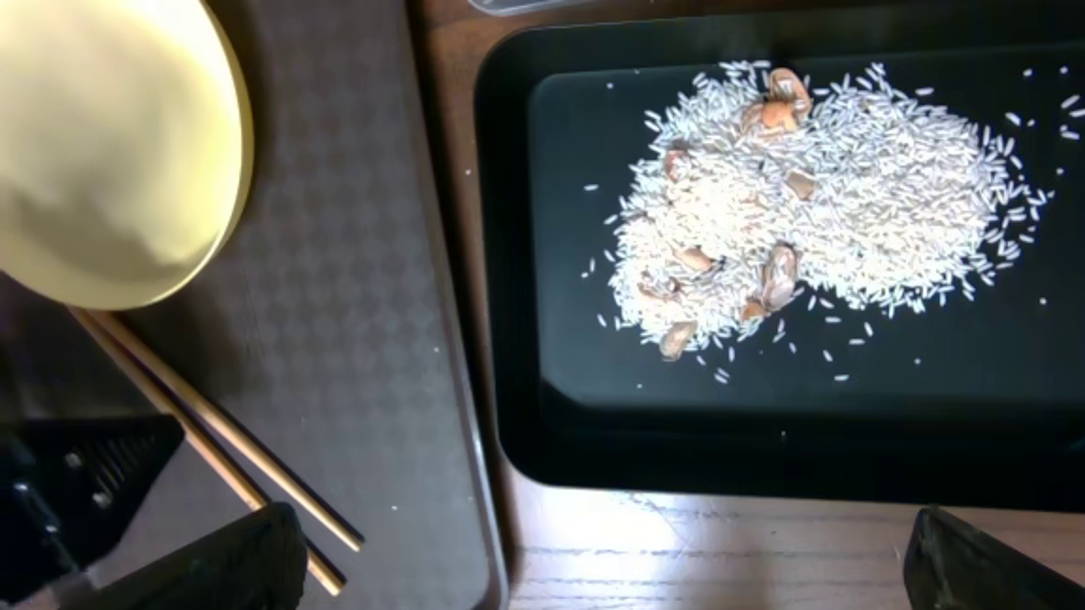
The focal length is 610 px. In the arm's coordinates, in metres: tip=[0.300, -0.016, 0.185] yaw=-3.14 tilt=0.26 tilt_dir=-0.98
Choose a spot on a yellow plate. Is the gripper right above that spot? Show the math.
Yellow plate: at (123, 91)
Spot straight below the gripper: (662, 326)
Error right in the image ≈ -0.265 m
Error up in the image ≈ 0.108 m
Image right, in the arm's axes = (cos(yaw), sin(yaw)) = (cos(-3.14), sin(-3.14)) = (-1.000, -0.002)
Image up, in the arm's axes = (-sin(yaw), cos(yaw)) = (0.002, -1.000)
Move = error right * image right + error up * image up = -0.265 * (-1.000, -0.002) + 0.108 * (0.002, -1.000) = (0.265, -0.107) m
Goal = tip + move = (0.300, -0.016) + (0.265, -0.107) = (0.565, -0.123) m
Distance to move = sqrt(0.265^2 + (-0.107)^2) = 0.286 m
Lined up (within 0.02 m)? 0.286 >= 0.02, so no
